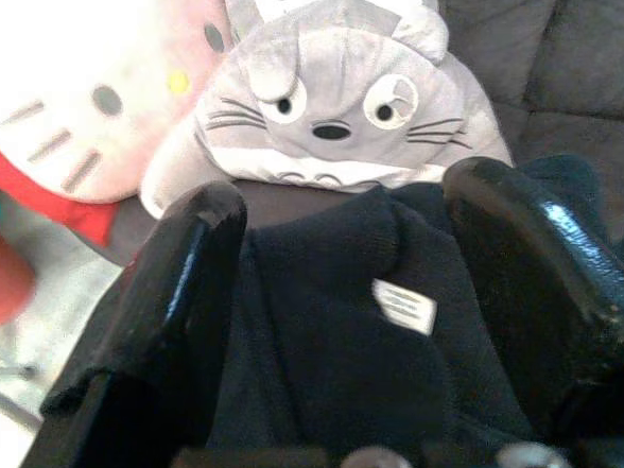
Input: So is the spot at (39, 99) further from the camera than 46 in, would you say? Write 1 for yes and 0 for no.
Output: 0
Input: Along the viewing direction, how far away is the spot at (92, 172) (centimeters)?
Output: 57.9 cm
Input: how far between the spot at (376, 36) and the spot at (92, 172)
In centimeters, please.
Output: 41.1 cm
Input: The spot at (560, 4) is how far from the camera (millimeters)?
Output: 588 mm
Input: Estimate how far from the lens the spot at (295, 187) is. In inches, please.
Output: 21.1 in
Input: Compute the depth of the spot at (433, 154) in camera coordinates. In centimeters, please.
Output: 46.5 cm
